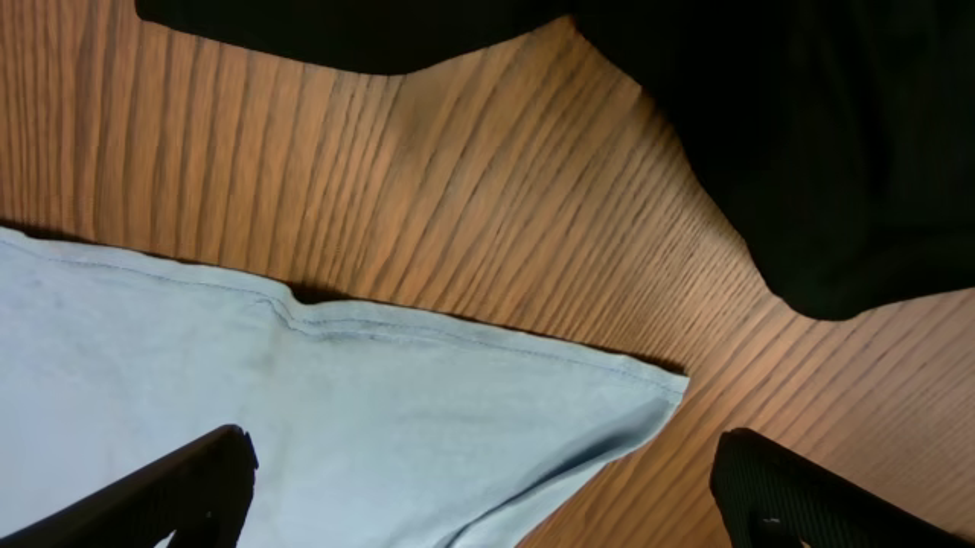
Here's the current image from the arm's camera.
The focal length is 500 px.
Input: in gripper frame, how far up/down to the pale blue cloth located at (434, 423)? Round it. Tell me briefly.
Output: Shift 10 centimetres down.
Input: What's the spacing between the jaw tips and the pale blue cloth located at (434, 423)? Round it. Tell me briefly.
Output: 16 centimetres, roughly.
